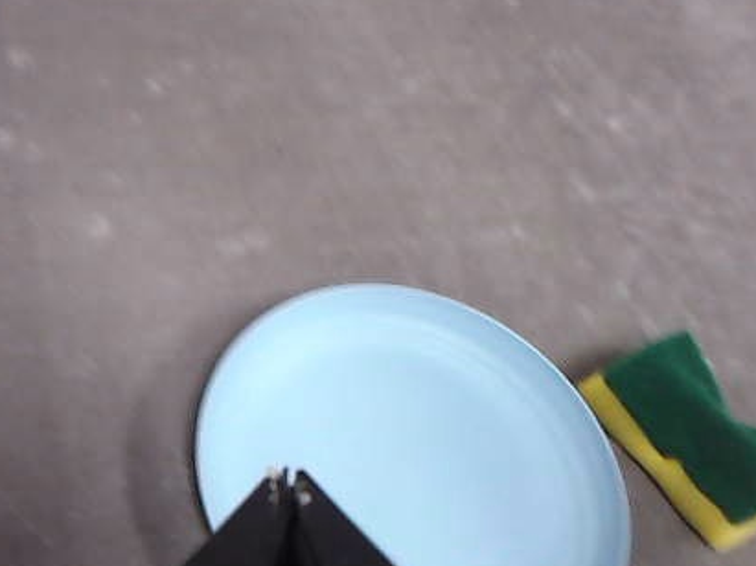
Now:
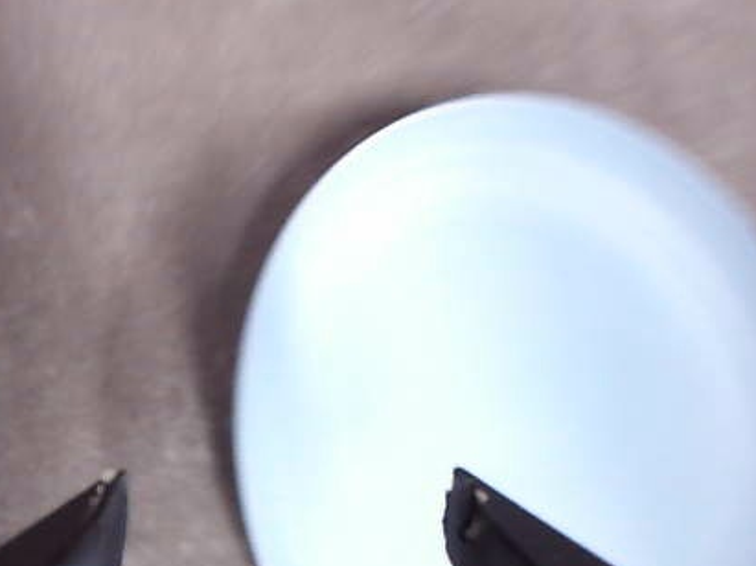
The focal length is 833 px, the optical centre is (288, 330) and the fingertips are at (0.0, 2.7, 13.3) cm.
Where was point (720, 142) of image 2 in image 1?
[538, 312]
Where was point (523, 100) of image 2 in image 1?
[380, 287]
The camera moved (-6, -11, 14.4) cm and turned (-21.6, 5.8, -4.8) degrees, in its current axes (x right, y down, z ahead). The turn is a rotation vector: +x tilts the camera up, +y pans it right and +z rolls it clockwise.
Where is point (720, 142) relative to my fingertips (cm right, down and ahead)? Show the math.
Same point in image 1: (538, 312)
Lens distortion: small
With the camera's turn undone = (538, 312) rotated by (21.6, -5.8, 4.8) degrees = (478, 4)
Parallax in x = 478 − 720 = -242 px
Pixels from centre = 478 − 288 = 190 px
Depth = (focal length × move right − pixels from centre × move ahead) ÷ parallax = (833 × (-6) − 190 × 14.4) ÷ (-242) = (-4998 − 2736) ÷ (-242) = -7734 ÷ (-242) = 32.0 cm
Right of the camera ≈ 16.4 cm
Down from the camera ≈ -7.2 cm
From the fingertips = (right, down, depth) − fingertips = (16.4, -7.2, 32.0) − (0.0, 2.7, 13.3) = (16.4, -9.9, 18.7) cm
Would closing now pinch that exact spot? no
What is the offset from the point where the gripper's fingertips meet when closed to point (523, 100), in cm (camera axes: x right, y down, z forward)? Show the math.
Same point in image 1: (380, 287)
Lens distortion: small
With the camera's turn undone = (380, 287) rotated by (21.6, -5.8, 4.8) degrees = (317, -44)
Parallax in x = 317 − 523 = -206 px
Pixels from centre = 317 − 288 = 29 px
Depth = (focal length × move right − pixels from centre × move ahead) ÷ parallax = (833 × (-6) − 29 × 14.4) ÷ (-206) = (-4998 − 417.6) ÷ (-206) = -5415.6 ÷ (-206) = 26.3 cm
Right of the camera = (x − centre x) × depth ÷ focal length = (523 − 288) × 26.3 ÷ 833 = 7.4 cm
Down from the camera = (y − centre y) × depth ÷ focal length = (100 − 330) × 26.3 ÷ 833 = -7.3 cm
From the fingertips = (right, down, depth) − fingertips = (7.4, -7.3, 26.3) − (0.0, 2.7, 13.3) = (7.4, -10.0, 13.0) cm
Would closing now pinch that exact spot? no
